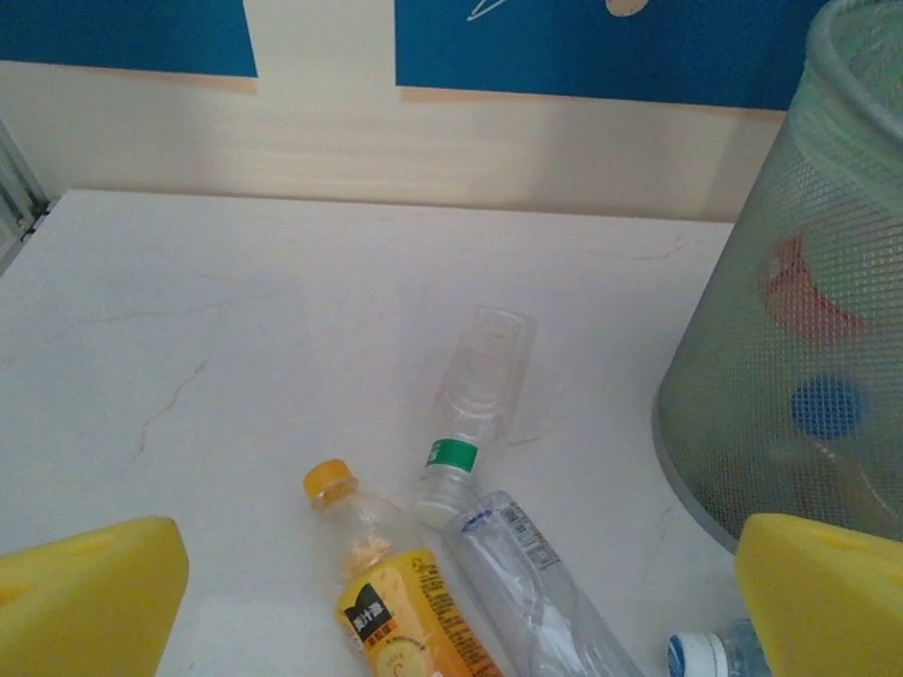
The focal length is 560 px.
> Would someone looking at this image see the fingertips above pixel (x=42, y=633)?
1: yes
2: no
1: yes
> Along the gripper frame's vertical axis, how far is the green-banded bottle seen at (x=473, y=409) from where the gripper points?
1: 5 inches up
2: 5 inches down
2: 5 inches down
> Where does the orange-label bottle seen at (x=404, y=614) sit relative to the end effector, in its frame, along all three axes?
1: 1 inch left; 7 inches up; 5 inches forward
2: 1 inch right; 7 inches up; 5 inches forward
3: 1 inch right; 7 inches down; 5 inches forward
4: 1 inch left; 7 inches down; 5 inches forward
4: 1 inch left; 7 inches down; 5 inches forward
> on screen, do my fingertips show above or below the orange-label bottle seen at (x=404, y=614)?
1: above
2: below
1: above
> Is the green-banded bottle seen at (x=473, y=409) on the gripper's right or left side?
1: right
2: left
1: right
